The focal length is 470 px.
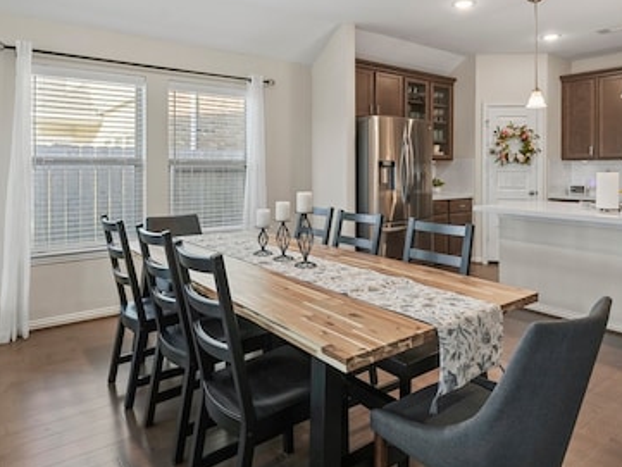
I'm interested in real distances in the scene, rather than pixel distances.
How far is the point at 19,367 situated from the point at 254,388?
2.20m

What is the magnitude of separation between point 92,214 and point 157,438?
2.32 meters

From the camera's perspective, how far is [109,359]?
11.1 feet

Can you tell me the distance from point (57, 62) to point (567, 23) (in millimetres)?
4661

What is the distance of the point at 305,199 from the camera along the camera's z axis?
8.41ft

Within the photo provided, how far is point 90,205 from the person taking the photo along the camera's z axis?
162 inches

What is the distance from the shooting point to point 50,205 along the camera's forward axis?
3933mm

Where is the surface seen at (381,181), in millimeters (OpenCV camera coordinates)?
(741, -553, 4801)

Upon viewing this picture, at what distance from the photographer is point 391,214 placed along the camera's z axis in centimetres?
494

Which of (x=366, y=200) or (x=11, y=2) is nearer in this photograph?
(x=11, y=2)

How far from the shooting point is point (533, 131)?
18.7 feet

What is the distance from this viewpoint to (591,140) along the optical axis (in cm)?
550

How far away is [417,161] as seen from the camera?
16.6 ft

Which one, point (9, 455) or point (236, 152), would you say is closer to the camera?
point (9, 455)

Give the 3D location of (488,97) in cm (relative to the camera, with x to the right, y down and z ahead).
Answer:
(227, -175, 571)

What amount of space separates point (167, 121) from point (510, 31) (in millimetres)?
3623

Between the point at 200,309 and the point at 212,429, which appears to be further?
the point at 212,429

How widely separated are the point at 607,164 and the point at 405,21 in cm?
330

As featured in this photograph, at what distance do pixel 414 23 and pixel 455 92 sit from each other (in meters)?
1.83

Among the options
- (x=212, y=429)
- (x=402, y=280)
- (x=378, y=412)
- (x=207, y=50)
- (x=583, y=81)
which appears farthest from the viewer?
(x=583, y=81)

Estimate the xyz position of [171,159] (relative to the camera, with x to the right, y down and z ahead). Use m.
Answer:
(-1.29, -0.71, 4.43)

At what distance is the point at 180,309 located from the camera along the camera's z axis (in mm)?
1962

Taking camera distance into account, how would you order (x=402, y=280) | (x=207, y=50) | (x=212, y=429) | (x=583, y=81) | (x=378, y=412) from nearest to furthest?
(x=378, y=412)
(x=402, y=280)
(x=212, y=429)
(x=207, y=50)
(x=583, y=81)
